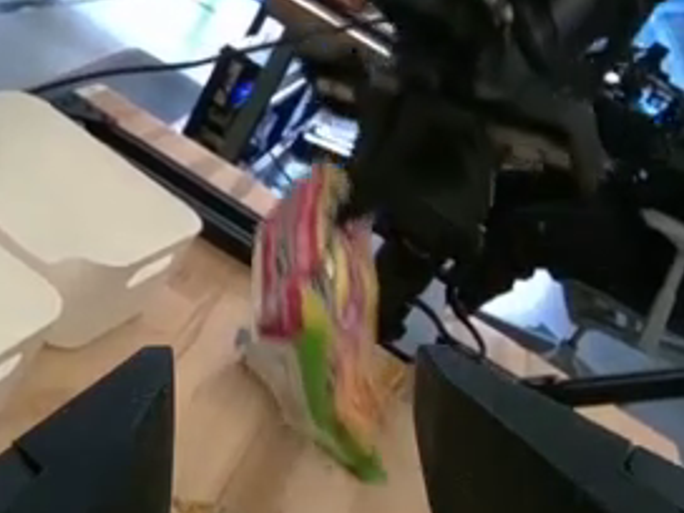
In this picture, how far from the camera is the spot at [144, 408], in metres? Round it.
0.08 m
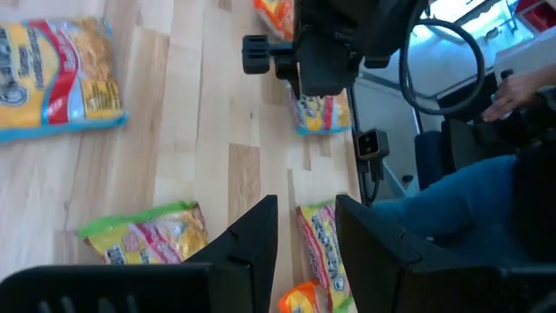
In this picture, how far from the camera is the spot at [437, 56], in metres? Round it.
2.59 m
